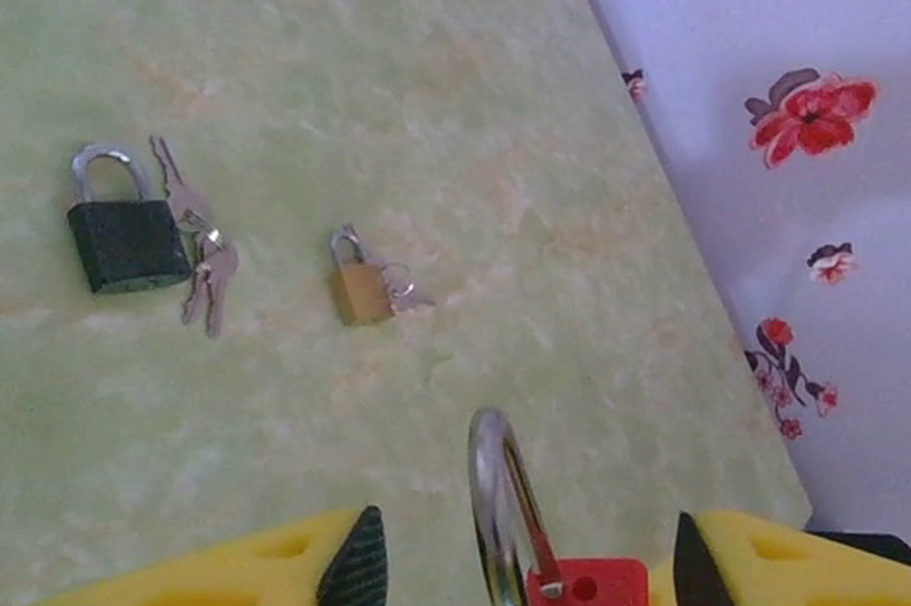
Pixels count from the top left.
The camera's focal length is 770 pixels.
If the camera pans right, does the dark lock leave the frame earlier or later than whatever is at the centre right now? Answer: earlier
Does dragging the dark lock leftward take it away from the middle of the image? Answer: yes
